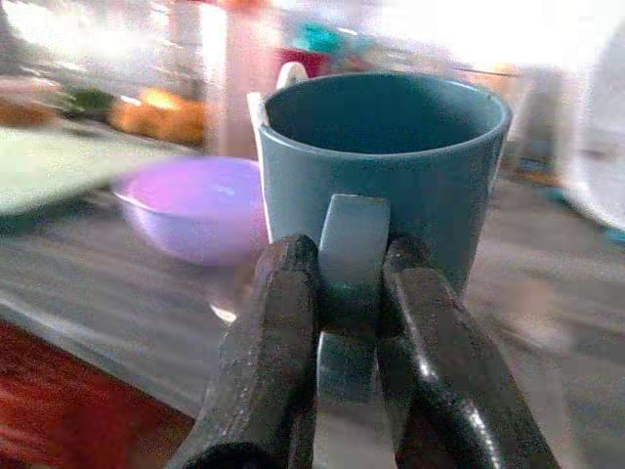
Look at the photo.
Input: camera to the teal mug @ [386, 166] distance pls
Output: The z-distance from the camera to the teal mug @ [386, 166] is 93 mm.
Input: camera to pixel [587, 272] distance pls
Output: The z-distance from the camera to pixel [587, 272] is 377 mm.
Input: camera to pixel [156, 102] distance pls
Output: The z-distance from the camera to pixel [156, 102] is 672 mm.
